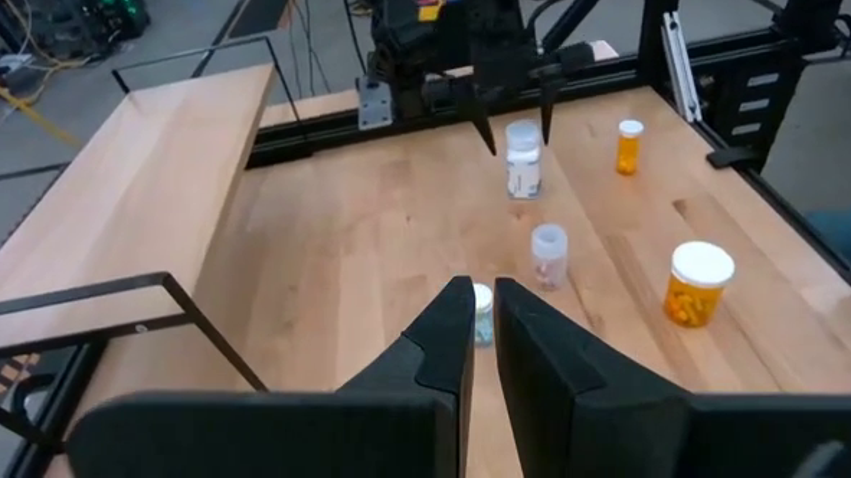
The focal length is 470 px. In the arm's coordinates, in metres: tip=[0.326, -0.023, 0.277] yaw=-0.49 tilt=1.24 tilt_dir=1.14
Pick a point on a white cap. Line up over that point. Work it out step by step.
White cap: pixel (701, 261)
Where the gripper would land: below the picture
Gap right in the picture ≈ 0.171 m
Gap up in the picture ≈ 0.196 m
Picture right, in the arm's axes = (cos(yaw), sin(yaw)) = (cos(-0.49), sin(-0.49)) = (0.882, -0.471)
Picture up, in the arm's axes = (-sin(yaw), cos(yaw)) = (0.471, 0.882)
Move = gap right * picture right + gap up * picture up = 0.171 * (0.882, -0.471) + 0.196 * (0.471, 0.882) = (0.243, 0.092) m
New position = tip + move = (0.326, -0.023) + (0.243, 0.092) = (0.569, 0.069) m
Length of the move = sqrt(0.243^2 + 0.092^2) = 0.260 m
Lined up to begin with (within 0.02 m)? 0.260 >= 0.02, so no
